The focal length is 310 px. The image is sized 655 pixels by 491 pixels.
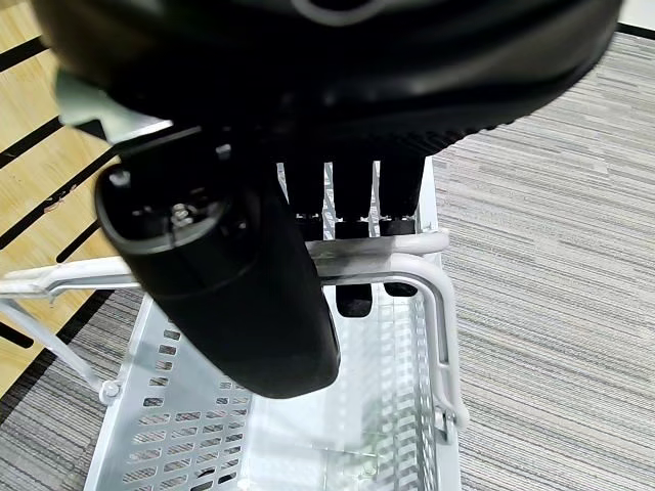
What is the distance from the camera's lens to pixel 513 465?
52.0cm

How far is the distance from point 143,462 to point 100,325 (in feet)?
1.762

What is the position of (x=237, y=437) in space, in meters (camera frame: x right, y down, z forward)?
(-0.112, 0.228, 0.388)

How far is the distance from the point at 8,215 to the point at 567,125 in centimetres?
163.3

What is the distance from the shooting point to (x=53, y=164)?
461mm

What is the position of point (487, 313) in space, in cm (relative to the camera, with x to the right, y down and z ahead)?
(36.1, 12.9, 69.3)

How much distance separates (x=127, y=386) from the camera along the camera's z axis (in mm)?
244

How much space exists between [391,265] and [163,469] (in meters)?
0.294

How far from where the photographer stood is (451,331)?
0.408ft

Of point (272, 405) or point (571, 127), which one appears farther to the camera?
point (571, 127)

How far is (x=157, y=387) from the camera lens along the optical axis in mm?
270

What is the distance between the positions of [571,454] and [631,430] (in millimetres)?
137

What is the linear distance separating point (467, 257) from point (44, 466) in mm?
959

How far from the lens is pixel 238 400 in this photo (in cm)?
38.1

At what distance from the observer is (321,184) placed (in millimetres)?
114

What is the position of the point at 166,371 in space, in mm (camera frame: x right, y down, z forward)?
(-145, 104, 277)

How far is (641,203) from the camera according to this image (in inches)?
36.45

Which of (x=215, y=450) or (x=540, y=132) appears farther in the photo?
(x=540, y=132)

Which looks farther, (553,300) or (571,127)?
(571,127)

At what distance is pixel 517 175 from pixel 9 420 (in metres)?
1.396

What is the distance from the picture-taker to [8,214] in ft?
1.383

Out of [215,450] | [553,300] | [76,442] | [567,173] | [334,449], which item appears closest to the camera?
[215,450]

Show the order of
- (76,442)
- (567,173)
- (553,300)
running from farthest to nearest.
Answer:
1. (567,173)
2. (553,300)
3. (76,442)
